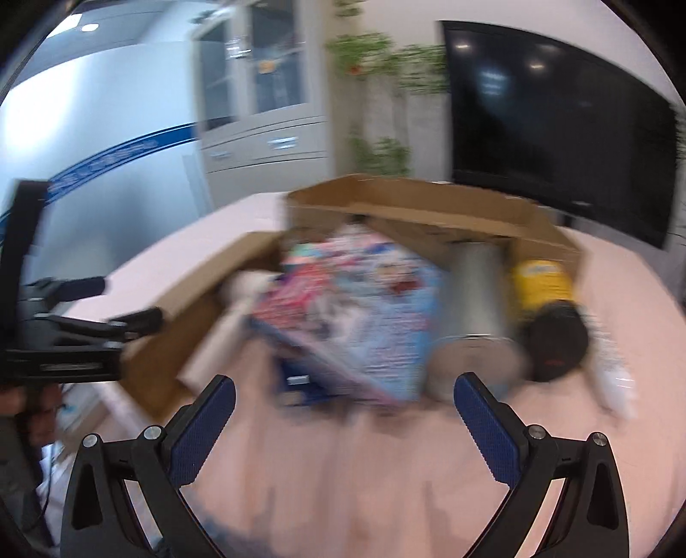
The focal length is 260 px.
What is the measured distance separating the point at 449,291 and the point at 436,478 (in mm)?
152

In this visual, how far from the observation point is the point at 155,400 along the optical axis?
183mm

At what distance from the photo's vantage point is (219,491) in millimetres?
134

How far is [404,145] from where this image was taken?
111.0 centimetres

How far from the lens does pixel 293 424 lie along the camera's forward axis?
7.22 inches

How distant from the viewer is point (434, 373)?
188 millimetres

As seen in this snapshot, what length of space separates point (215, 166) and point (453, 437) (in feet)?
4.722

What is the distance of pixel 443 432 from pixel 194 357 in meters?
0.231

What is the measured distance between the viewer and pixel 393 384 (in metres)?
0.178

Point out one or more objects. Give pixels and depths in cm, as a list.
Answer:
- black lid (548,316): 16.0 cm
- open cardboard tray (433,206): 58.9 cm

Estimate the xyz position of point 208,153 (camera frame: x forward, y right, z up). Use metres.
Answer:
(1.102, -0.703, 0.747)

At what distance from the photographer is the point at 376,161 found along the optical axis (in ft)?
3.773

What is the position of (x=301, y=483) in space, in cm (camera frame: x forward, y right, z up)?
(14.4, -2.8, -12.5)

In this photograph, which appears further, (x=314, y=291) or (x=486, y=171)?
(x=486, y=171)

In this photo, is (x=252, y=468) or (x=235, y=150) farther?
(x=235, y=150)

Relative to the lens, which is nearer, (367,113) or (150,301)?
(150,301)

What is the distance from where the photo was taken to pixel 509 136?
0.683m

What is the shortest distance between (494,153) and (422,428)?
0.992 m
